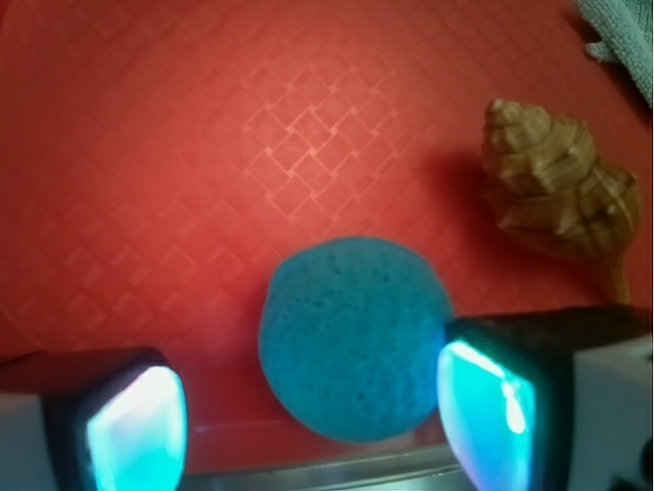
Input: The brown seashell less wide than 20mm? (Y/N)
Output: N
